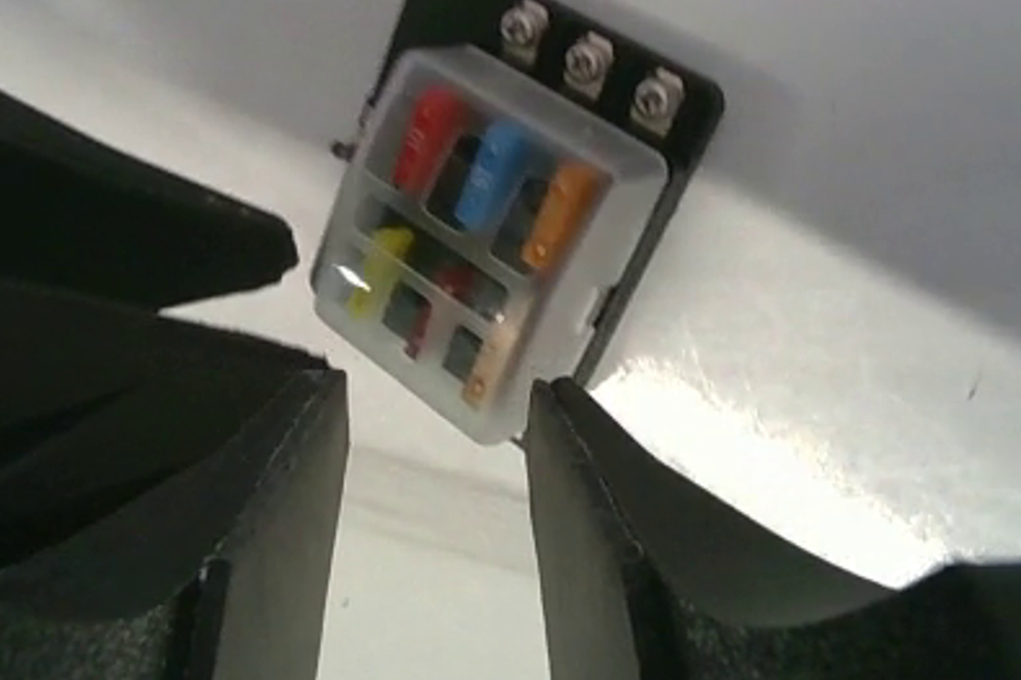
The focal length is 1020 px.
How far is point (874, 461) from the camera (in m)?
0.180
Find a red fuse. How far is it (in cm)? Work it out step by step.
Location: (438, 112)
Opposite edges: (407, 193), (448, 90)
Size in the image = √((448 - 407)² + (193 - 90)²) = 111 px
Actual size ≈ 2.1 cm
Distance = focal length · actual size / size in the image = 1020 · 2.1 / 111 = 19.3 cm
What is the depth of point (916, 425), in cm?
17.5
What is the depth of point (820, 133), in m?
0.174
